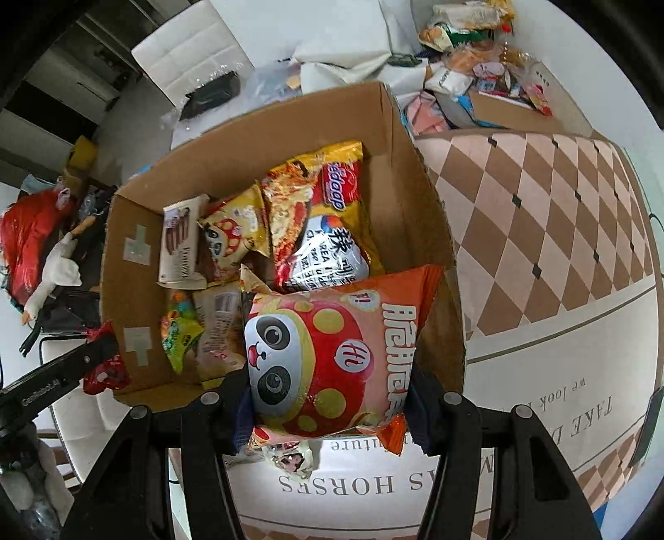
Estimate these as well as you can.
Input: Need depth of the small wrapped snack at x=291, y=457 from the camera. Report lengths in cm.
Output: About 24.5 centimeters
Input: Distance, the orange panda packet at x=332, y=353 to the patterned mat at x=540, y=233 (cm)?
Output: About 31.4 centimeters
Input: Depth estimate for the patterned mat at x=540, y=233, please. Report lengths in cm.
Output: About 23.8 centimeters
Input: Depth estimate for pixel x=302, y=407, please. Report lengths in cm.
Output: About 8.2 centimeters
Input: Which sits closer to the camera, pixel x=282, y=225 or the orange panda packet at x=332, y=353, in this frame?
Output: The orange panda packet at x=332, y=353
